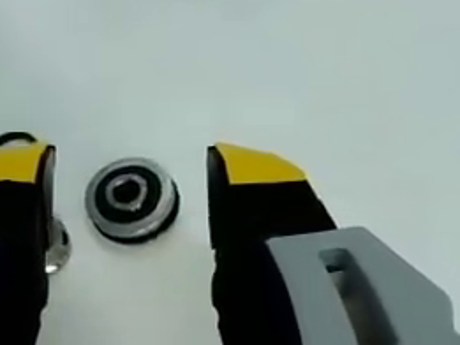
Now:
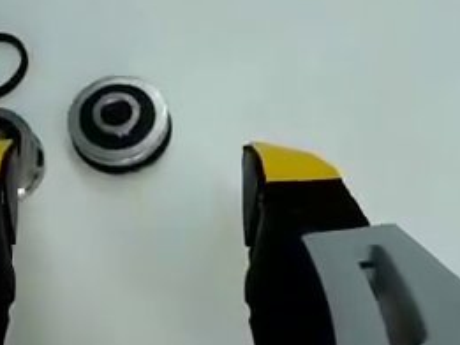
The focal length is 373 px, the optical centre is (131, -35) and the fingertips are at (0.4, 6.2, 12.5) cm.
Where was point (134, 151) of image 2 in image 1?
[146, 222]
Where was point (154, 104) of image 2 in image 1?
[159, 178]
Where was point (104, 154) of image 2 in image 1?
[120, 228]
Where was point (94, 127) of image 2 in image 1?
[108, 206]
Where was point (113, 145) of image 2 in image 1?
[127, 219]
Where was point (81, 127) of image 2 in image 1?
[97, 207]
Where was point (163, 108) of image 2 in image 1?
[167, 180]
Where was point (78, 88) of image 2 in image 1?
[91, 174]
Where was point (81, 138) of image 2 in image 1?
[98, 216]
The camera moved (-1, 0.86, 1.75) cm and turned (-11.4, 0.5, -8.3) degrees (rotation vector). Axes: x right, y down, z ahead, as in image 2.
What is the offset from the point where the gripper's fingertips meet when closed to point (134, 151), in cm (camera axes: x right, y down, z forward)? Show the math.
Match in image 1: (146, 222)
Lens distortion: too large to triangulate
Depth by eye ≈ 13.0 cm
Right of the camera ≈ 0.1 cm
Down from the camera ≈ 7.1 cm
From the fingertips = (right, down, depth) − fingertips = (0.1, 7.1, 13.0) − (0.4, 6.2, 12.5) = (-0.3, 0.9, 0.5) cm
Would the fingertips close on that exact spot? yes
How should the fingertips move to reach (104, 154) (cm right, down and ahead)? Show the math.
Match in image 1: (120, 228)
Lens distortion: too large to triangulate
Depth by eye ≈ 13.2 cm
Right of the camera ≈ -1.0 cm
Down from the camera ≈ 7.4 cm
From the fingertips = (right, down, depth) − fingertips = (-1.0, 7.4, 13.2) − (0.4, 6.2, 12.5) = (-1.4, 1.2, 0.7) cm
Would the fingertips close on that exact spot? maybe
